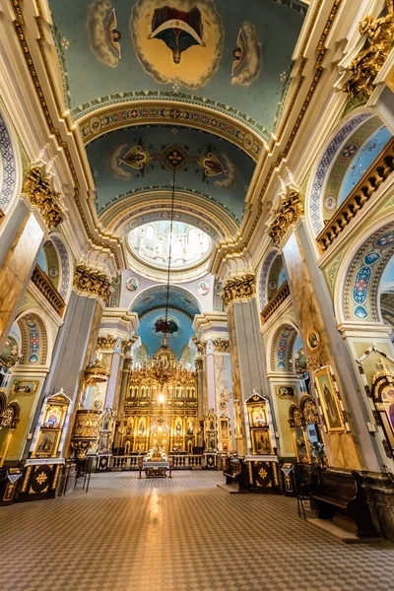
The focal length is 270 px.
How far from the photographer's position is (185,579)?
2.88 meters

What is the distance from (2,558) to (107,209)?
427 inches

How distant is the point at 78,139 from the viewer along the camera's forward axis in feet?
25.3

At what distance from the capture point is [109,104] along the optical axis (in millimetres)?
8570

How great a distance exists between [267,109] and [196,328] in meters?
15.0

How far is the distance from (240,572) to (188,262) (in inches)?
794

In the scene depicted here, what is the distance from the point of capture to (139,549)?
3699mm

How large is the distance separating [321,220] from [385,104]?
8.62ft

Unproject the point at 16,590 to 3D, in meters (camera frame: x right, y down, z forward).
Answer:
(-1.71, 2.79, 2.58)

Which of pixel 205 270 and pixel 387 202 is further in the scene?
pixel 205 270

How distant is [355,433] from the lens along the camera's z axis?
15.4 ft

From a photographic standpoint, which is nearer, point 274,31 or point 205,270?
point 274,31

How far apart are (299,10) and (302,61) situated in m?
1.54

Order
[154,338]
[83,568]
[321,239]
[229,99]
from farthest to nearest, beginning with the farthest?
[154,338]
[229,99]
[321,239]
[83,568]

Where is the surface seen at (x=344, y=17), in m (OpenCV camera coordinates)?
(2.76, -5.22, 5.12)

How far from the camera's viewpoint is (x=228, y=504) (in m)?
6.33

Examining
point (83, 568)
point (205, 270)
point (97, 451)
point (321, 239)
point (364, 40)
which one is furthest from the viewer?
point (205, 270)

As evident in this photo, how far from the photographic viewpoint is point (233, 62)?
7930 millimetres

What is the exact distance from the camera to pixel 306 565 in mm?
3117

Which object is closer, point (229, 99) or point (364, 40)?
point (364, 40)

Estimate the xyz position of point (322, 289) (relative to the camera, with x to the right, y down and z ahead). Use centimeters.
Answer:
(272, -14, 591)

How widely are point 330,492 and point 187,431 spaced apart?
1775 centimetres

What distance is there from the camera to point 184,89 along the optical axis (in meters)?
8.91
